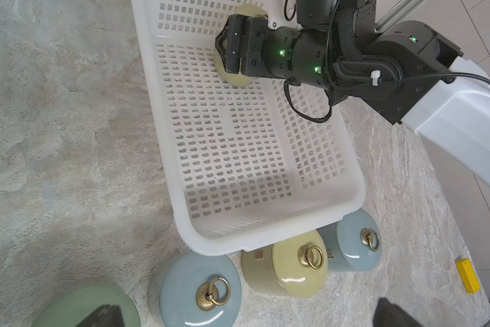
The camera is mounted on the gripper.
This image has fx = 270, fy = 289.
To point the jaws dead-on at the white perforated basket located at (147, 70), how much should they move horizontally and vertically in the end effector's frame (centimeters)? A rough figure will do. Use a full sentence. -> In the plane perpendicular to the gripper's axis, the tool must move to align with the white perforated basket located at (147, 70) by 11 centimeters to the left and 3 centimeters up.
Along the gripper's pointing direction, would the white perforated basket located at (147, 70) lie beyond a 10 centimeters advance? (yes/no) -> Yes
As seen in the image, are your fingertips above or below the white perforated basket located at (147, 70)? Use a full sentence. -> In the image, the fingertips are below the white perforated basket located at (147, 70).
